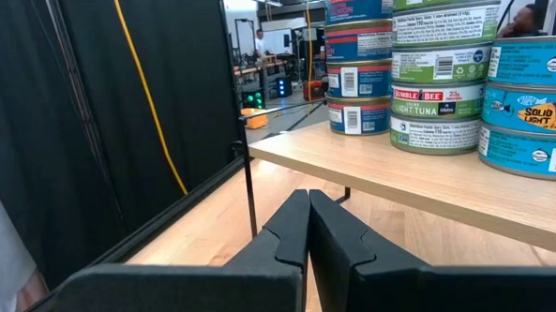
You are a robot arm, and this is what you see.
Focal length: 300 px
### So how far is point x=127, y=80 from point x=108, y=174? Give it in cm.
54.8 centimetres

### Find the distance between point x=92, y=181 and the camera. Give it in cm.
156.1 centimetres

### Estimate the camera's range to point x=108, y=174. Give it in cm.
172.0 centimetres

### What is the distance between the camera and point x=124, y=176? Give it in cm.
175.7 centimetres

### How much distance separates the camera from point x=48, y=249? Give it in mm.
1139 millimetres

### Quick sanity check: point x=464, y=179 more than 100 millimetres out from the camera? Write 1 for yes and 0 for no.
1

